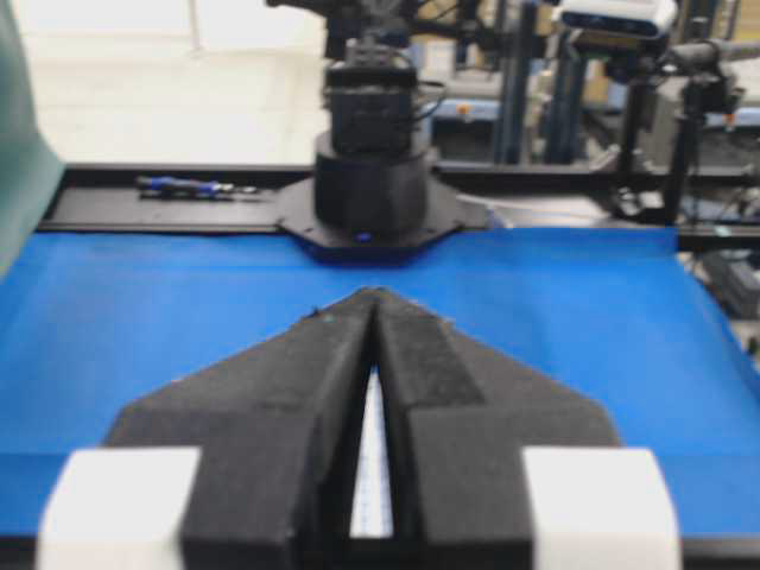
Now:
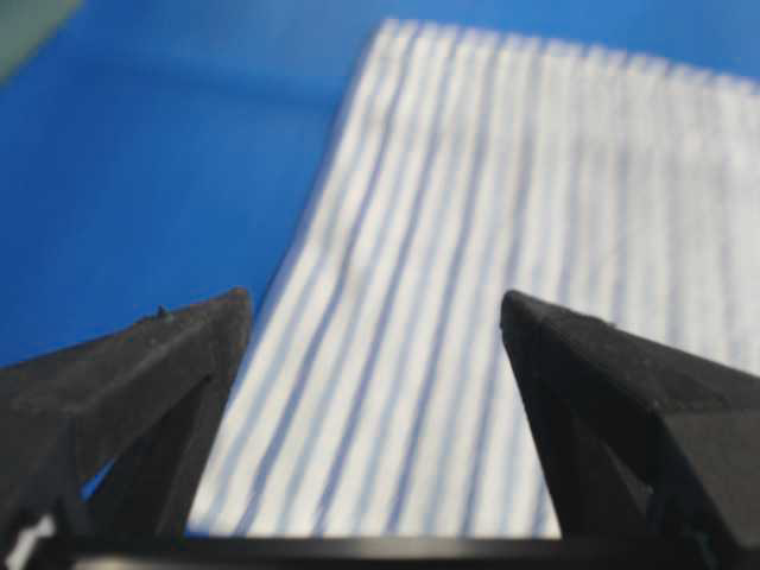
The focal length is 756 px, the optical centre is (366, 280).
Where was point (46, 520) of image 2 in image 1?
on the gripper
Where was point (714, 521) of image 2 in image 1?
on the gripper
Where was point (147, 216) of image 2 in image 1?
out of view
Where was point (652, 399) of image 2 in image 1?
on the gripper
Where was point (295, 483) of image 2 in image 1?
out of view
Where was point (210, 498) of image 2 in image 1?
out of view
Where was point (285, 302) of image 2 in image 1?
out of view
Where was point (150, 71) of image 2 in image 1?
out of view
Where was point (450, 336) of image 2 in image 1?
out of view
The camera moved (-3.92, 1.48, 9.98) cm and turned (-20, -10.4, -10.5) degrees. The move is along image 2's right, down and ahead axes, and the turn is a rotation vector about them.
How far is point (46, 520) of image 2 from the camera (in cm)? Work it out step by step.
Match in image 1: it moves with the camera, so can't triangulate
Depth by eye ≈ 8.8 cm
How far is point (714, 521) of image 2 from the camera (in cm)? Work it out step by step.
Match in image 1: it moves with the camera, so can't triangulate
Depth by eye ≈ 8.6 cm
